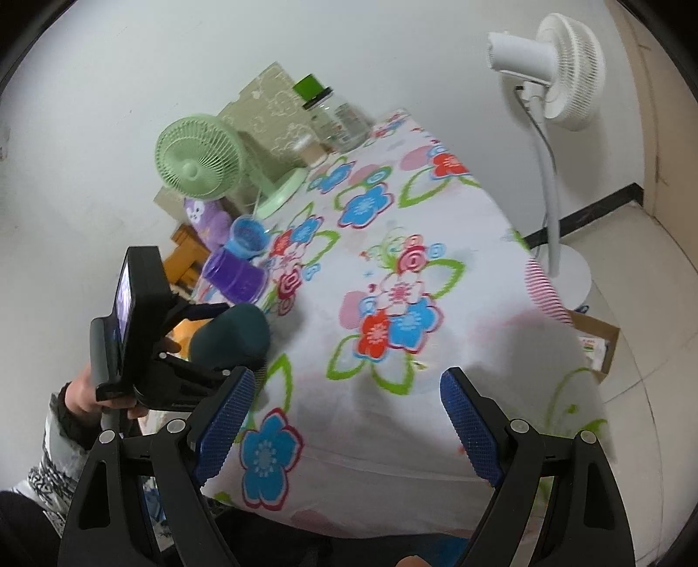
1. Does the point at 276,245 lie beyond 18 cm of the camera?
yes
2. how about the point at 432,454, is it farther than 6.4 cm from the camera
yes
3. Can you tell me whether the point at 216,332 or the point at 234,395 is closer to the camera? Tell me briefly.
It's the point at 234,395.
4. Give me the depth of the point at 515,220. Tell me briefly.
About 75.7 cm.
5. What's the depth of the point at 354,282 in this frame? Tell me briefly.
Close to 25.0 cm.
